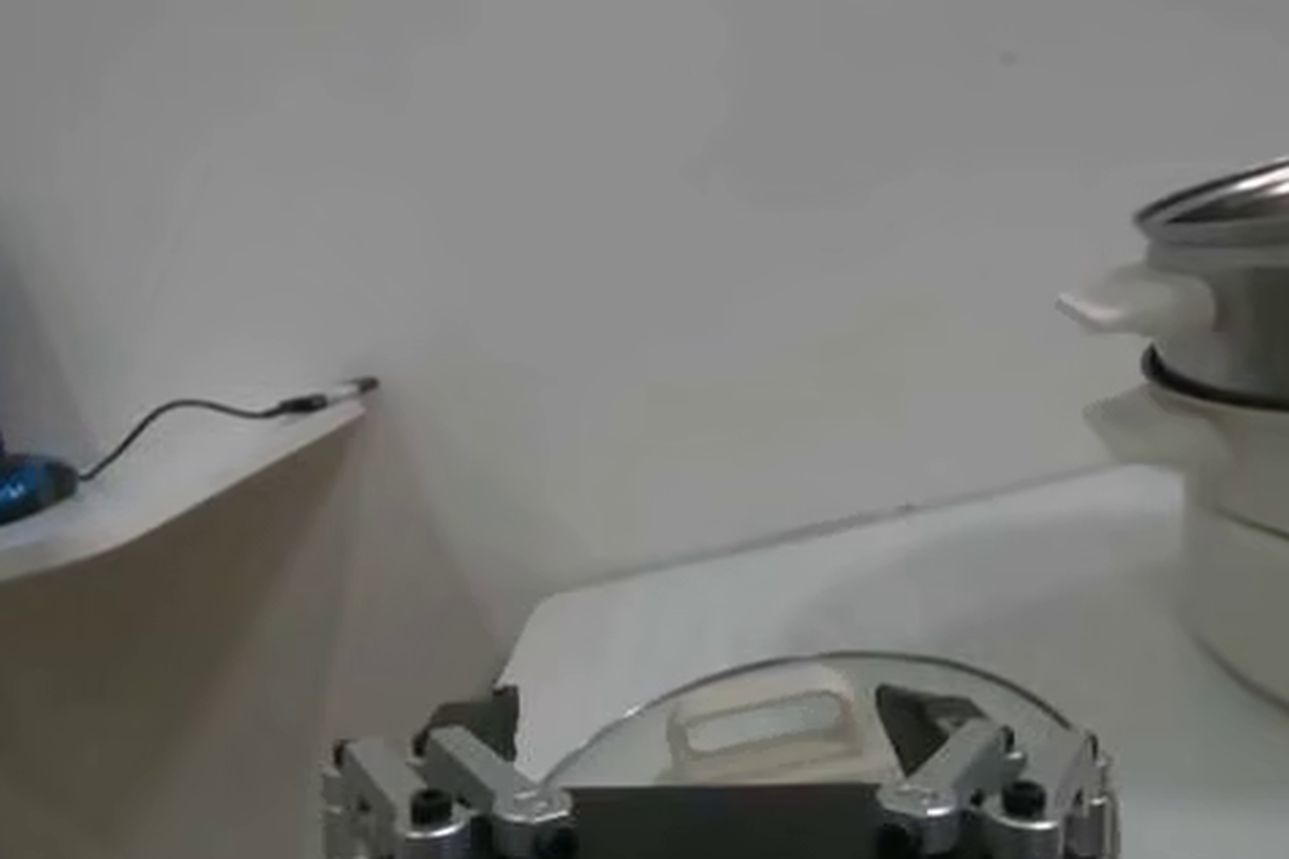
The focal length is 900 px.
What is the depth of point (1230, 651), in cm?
41.1
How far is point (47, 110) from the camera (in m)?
0.714
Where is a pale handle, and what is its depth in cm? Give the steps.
Position in the image: (1143, 300)
Edge pixels: (1073, 293), (1213, 308)
Size in pixels = sqrt((1213 - 1073)**2 + (308 - 293)**2) = 141 px
Actual size ~ 6.1 cm
Distance = focal length * actual size / size in pixels = 900 * 6.1 / 141 = 38.9 cm
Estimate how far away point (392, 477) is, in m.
0.774
